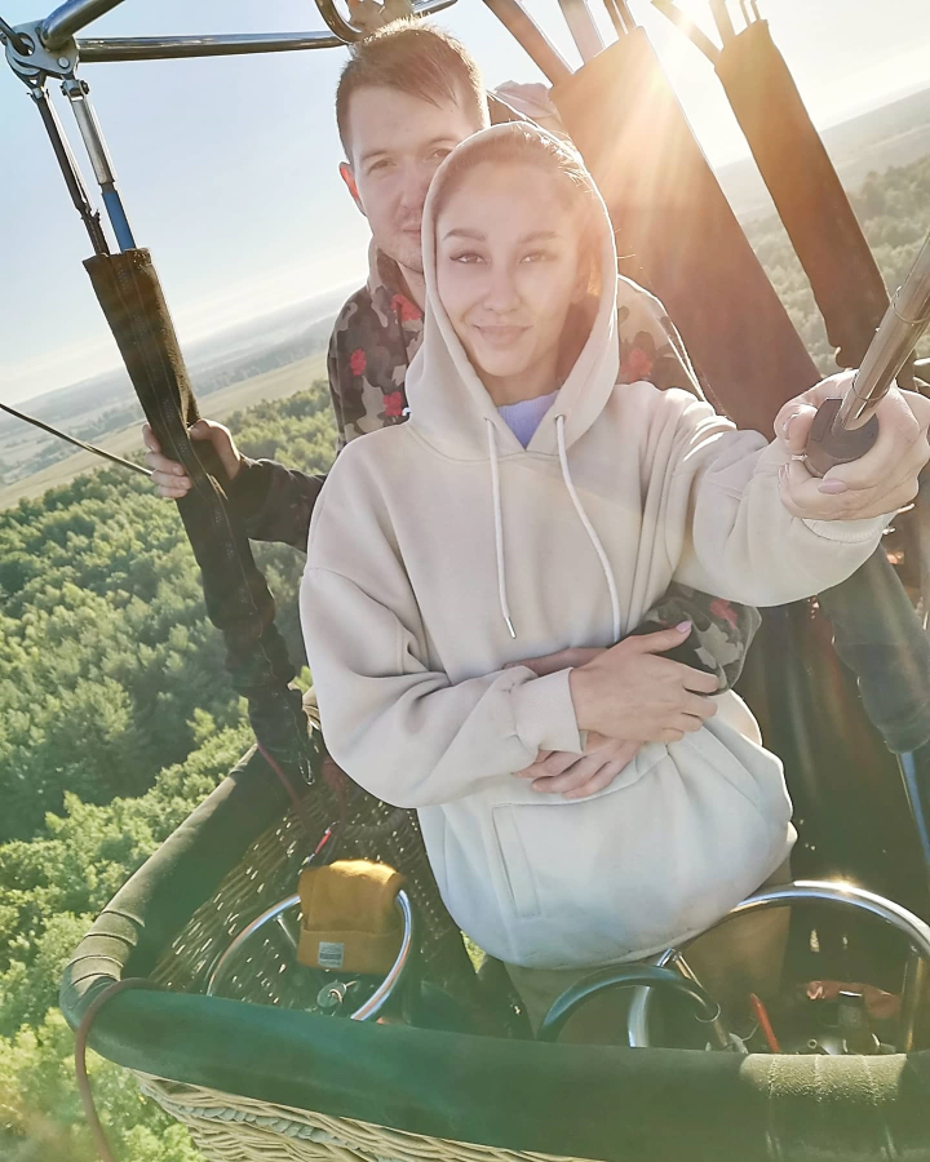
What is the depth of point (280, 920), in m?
0.57
